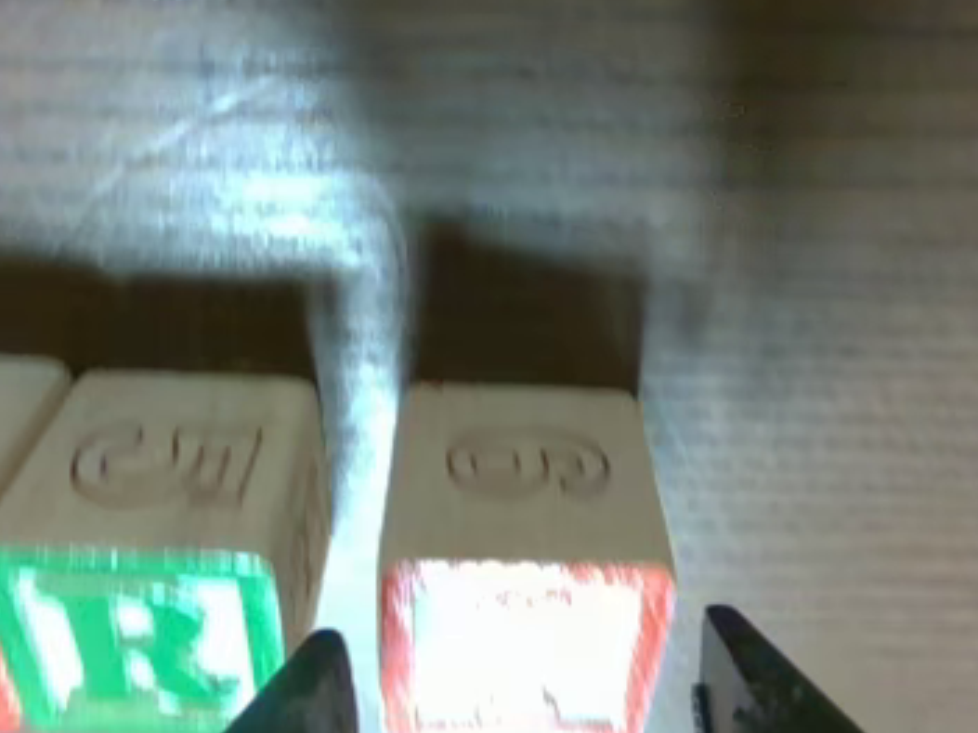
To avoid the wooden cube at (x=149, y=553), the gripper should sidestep right.
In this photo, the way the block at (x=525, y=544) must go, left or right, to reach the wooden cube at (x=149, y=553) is left.
